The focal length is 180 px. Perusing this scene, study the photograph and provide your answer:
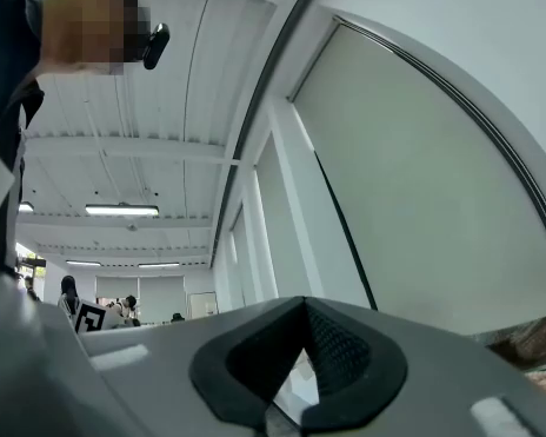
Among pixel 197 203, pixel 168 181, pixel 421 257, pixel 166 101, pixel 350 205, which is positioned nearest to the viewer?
pixel 421 257

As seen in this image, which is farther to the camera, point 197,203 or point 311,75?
point 197,203

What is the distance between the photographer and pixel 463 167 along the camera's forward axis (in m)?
0.350

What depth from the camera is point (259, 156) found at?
183.9 cm

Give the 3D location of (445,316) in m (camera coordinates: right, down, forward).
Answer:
(0.572, 0.352, 0.393)

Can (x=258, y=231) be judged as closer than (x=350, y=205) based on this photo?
No

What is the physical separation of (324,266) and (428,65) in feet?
3.011

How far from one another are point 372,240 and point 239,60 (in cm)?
168.1

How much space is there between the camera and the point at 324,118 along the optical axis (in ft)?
3.139

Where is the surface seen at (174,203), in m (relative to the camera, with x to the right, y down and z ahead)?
(-1.639, -0.242, 2.865)

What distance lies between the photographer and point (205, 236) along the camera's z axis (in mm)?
4119

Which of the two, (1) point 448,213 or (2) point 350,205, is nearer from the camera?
(1) point 448,213

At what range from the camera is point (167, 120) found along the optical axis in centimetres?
161.3

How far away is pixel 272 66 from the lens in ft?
3.972

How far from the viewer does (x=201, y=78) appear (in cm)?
130.5

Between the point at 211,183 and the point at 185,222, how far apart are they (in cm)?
118.4

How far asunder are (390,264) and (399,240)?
10.9 cm

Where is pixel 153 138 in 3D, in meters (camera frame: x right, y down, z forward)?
(-1.354, -0.858, 1.758)

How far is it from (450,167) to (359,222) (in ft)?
1.449

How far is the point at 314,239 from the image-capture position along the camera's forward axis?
74.5 centimetres

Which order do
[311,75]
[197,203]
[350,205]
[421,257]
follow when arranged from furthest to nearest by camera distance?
[197,203], [311,75], [350,205], [421,257]

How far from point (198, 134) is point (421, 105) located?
203.5 cm

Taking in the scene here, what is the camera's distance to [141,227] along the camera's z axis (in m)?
3.004
